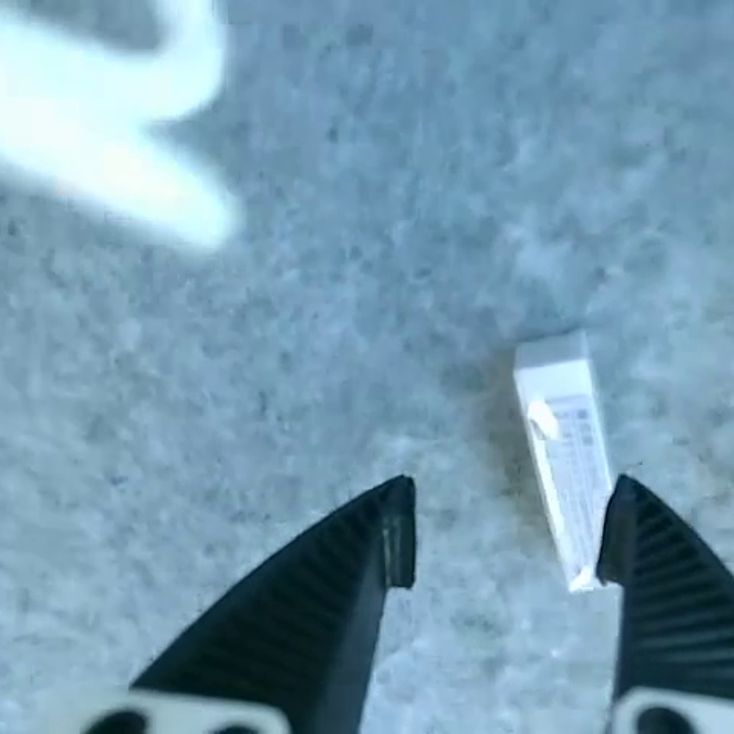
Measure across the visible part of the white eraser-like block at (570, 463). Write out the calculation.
Real span ~ 1.6 cm
Opposite edges: (536, 470), (606, 456)
Apparent span = sqrt((606 - 536)**2 + (470 - 456)**2) = 71 px
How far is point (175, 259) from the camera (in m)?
0.149
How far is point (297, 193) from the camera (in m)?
0.142
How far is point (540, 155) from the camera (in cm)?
13.7
